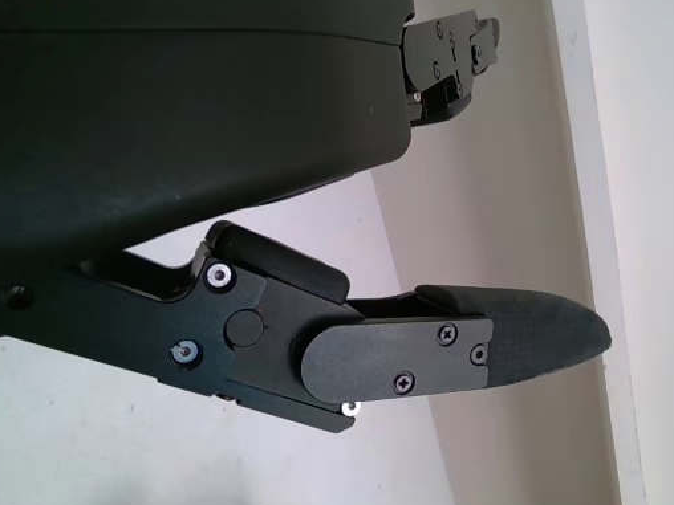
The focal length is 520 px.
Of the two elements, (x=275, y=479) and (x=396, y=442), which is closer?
(x=275, y=479)

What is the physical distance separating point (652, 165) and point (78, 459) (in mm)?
466

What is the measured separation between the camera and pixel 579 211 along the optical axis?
439 millimetres

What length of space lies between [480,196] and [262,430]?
0.308 m

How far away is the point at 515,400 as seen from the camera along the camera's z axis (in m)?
0.526

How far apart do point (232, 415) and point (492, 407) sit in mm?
356

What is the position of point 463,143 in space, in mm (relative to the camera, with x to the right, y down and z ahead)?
(118, -101, 481)

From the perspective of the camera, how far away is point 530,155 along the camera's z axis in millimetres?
457

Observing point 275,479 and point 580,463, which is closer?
point 275,479

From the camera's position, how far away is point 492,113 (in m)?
0.463

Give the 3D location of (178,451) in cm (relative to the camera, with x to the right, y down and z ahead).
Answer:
(-7.0, 8.9, 23.3)

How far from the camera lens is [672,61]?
1.366 feet

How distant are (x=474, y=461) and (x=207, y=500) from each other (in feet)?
1.327

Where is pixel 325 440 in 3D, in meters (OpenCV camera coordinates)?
(-0.007, 0.124, 0.339)

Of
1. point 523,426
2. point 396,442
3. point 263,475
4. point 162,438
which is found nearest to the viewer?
point 162,438

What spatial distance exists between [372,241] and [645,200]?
0.244 metres

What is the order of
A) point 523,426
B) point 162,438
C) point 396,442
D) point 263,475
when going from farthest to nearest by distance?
1. point 523,426
2. point 396,442
3. point 263,475
4. point 162,438

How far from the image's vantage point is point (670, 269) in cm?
45.4

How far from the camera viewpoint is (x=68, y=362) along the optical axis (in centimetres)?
19.8

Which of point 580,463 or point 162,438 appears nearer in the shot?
point 162,438

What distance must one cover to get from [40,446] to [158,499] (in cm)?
5.8

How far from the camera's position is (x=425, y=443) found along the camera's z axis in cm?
48.4

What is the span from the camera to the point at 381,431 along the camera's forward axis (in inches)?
16.17
